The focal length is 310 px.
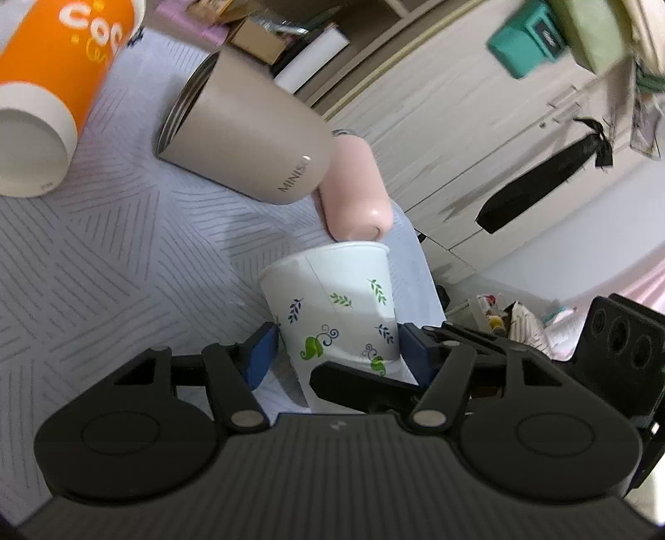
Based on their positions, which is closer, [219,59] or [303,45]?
[219,59]

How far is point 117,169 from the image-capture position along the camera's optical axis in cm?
13.3

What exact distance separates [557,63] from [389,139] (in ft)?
1.528

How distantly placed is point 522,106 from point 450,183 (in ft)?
0.961

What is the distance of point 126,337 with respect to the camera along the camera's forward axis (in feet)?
0.336

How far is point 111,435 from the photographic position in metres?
0.044

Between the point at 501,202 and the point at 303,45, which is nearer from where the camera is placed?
the point at 303,45

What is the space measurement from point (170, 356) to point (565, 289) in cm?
142.6

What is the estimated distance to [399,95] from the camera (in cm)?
53.8

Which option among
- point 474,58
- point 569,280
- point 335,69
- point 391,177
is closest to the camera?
point 474,58

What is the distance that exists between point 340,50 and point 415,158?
0.994ft

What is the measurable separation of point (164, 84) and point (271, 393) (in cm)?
23.2

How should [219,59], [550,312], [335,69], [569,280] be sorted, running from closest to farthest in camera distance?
[219,59] < [335,69] < [550,312] < [569,280]

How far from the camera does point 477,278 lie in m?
1.383

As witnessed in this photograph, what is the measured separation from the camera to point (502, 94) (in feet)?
1.797

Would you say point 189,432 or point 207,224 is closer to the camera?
point 189,432

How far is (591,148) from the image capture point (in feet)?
1.862

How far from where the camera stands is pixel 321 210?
0.275 meters

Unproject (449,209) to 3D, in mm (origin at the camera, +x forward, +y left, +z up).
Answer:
(883, -340, 141)

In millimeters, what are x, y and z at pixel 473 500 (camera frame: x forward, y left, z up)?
(35, -22, -40)

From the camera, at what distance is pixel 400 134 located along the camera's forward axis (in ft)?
2.041

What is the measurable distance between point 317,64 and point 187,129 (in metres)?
0.554

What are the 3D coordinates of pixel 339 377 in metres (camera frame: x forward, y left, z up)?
(0.117, -0.001, -0.048)
